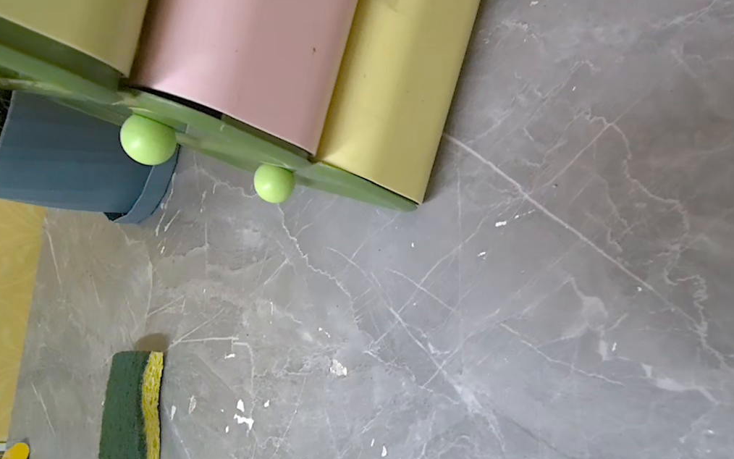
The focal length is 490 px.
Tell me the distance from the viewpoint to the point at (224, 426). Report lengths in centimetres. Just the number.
37.1
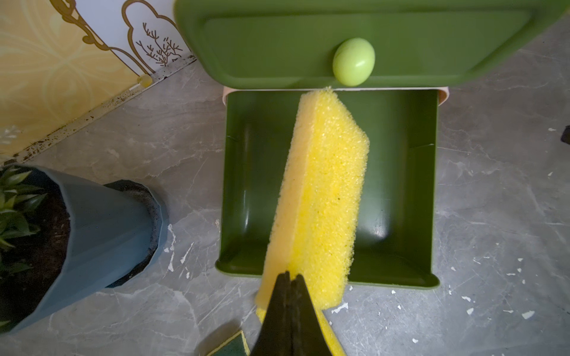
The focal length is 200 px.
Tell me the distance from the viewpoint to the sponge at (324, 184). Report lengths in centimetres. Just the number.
11.8
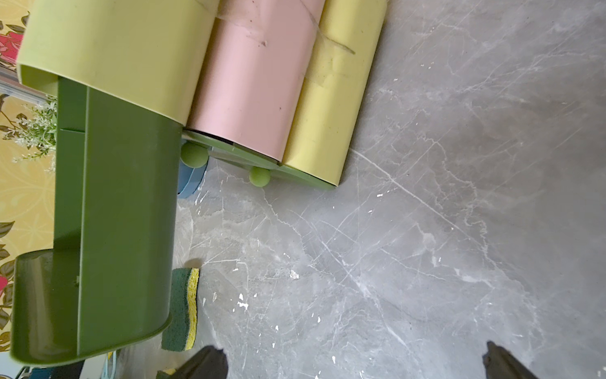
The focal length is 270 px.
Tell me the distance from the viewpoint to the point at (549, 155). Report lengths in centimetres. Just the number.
16.5
